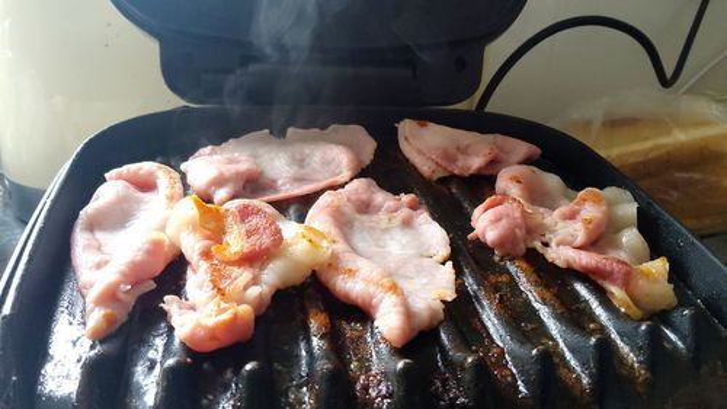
the spot at (461, 58)–the pink meat @ (575, 235) distance: 13.3 cm
the spot at (438, 24)–the spot at (198, 262) distance: 19.7 cm
distance camera to the spot at (461, 58): 59.1 cm
